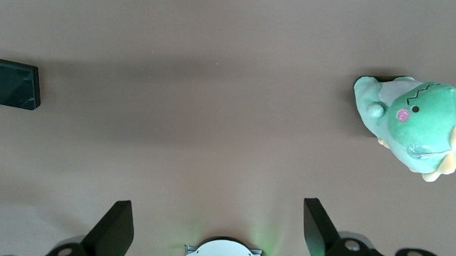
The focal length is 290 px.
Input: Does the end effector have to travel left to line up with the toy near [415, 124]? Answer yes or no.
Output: No
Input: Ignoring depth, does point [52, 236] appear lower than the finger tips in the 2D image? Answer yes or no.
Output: Yes
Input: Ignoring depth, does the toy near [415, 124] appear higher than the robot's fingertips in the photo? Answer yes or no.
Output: Yes
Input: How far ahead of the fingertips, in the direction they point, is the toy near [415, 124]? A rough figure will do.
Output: 20 centimetres
